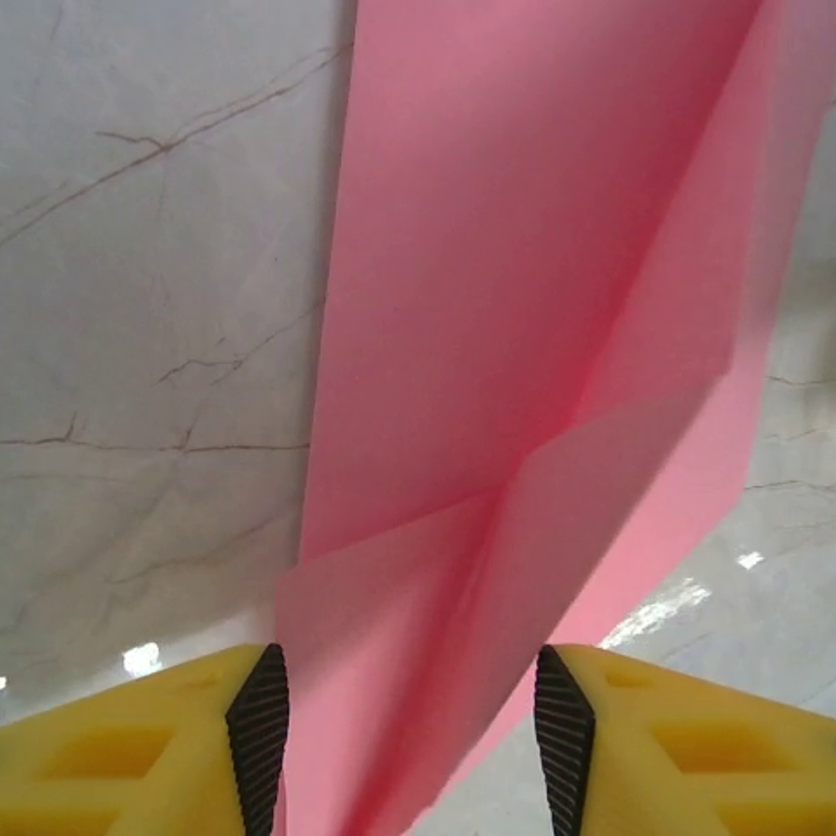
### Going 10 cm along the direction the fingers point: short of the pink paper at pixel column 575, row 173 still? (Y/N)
N.

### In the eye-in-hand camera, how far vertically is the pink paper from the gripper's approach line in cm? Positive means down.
-6.0

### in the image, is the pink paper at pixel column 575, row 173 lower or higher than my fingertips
Higher.

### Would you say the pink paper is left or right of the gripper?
right

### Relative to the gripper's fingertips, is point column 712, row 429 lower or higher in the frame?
Higher.

